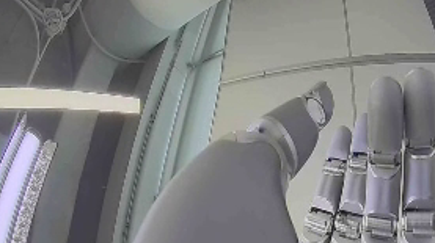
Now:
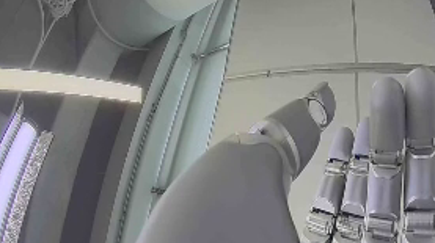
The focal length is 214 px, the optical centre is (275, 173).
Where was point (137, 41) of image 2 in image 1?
[132, 53]
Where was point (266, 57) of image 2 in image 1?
[261, 59]
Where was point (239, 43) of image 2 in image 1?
[234, 47]
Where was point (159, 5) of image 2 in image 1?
[152, 16]
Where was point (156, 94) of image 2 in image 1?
[154, 104]
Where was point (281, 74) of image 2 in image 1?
[277, 74]
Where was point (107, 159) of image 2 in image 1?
[108, 172]
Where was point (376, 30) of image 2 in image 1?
[367, 24]
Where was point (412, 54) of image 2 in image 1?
[404, 43]
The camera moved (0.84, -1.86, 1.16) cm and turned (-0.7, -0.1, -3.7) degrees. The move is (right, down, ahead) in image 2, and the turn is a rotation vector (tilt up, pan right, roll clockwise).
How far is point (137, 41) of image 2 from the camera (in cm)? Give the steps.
Same point in image 1: (132, 53)
Lens distortion: too large to triangulate
Depth by eye ≈ 168.4 cm
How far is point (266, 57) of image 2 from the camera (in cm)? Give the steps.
Same point in image 1: (261, 59)
Lens distortion: too large to triangulate
Depth by eye ≈ 125.9 cm
